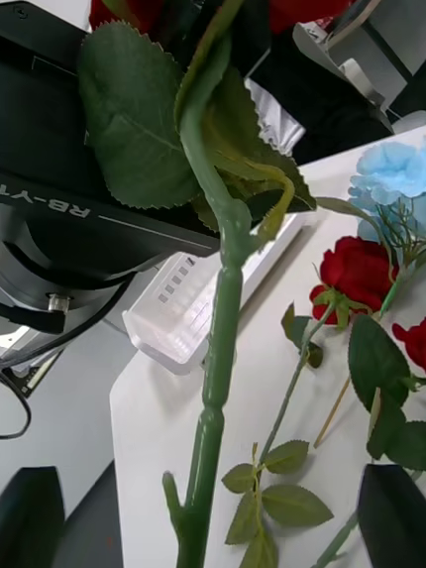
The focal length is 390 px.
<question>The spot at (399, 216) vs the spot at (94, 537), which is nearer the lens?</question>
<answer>the spot at (399, 216)</answer>
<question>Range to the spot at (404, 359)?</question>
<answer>27.2 cm</answer>
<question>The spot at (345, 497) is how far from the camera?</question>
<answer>29.9 cm</answer>
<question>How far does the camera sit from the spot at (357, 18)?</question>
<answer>163.9 cm</answer>
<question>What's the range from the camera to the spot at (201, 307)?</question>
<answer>82.0 cm</answer>
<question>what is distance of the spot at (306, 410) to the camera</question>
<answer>39.1 cm</answer>
